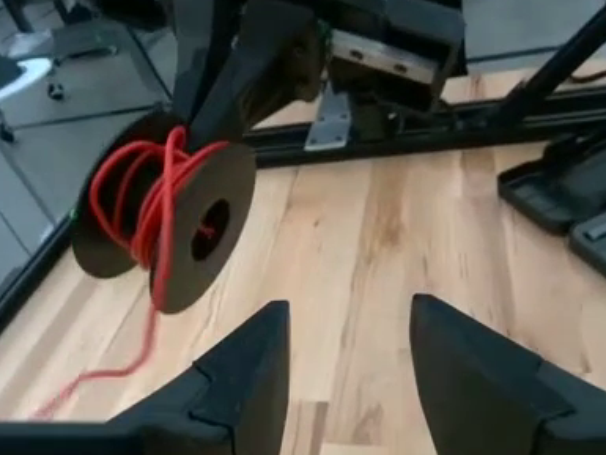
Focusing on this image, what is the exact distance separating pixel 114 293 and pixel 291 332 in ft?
0.712

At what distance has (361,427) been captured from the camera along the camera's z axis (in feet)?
1.145

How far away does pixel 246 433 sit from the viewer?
62mm

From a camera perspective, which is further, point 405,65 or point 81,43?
point 81,43

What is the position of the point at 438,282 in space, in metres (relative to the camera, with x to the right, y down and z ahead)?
(0.116, 0.047, 0.435)

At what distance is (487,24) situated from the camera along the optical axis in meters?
2.715

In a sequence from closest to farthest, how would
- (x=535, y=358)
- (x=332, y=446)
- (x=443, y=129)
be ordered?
(x=535, y=358) → (x=332, y=446) → (x=443, y=129)

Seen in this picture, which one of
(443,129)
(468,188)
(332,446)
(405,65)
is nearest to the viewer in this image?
(405,65)

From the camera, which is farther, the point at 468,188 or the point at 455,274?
the point at 468,188

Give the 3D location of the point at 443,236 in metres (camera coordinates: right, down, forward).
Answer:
(0.132, 0.009, 0.479)

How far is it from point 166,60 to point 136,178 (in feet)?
10.595

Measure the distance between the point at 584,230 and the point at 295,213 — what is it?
0.285 m

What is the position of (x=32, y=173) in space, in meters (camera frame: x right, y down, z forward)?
(-1.370, -0.270, 2.590)

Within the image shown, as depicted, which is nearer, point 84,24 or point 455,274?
point 455,274

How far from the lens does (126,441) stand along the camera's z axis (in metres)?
0.034

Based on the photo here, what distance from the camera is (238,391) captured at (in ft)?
0.211

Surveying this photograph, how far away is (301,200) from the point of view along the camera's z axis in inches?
22.95

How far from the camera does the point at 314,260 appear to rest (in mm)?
499

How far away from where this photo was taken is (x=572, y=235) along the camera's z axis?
16.28 inches

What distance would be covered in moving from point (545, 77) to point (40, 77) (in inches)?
66.61

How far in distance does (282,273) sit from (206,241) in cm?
30.2

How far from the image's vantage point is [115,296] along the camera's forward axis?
533 mm

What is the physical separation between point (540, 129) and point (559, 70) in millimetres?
67
